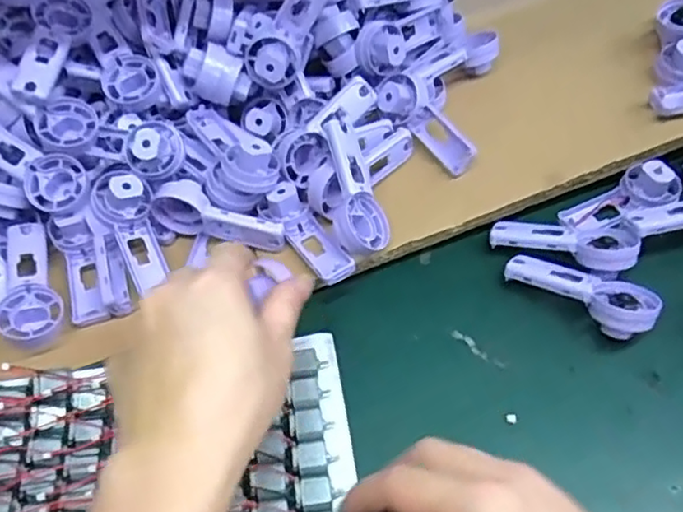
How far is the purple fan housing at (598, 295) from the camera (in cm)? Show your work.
Opposite edges: (504, 271), (656, 322)
Actual size ~ 10.3 cm
Size in the image = sqrt((656 - 504)**2 + (322 - 271)**2) = 160 px
Focal length ~ 640 px
Depth = focal length * actual size / size in the image = 640 * 10.3 / 160 = 41.2 cm
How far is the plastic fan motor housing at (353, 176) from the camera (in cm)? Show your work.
Opposite edges: (324, 124), (372, 253)
Actual size ~ 9.3 cm
Size in the image = sqrt((372 - 324)**2 + (253 - 124)**2) = 138 px
Depth = focal length * actual size / size in the image = 640 * 9.3 / 138 = 43.1 cm
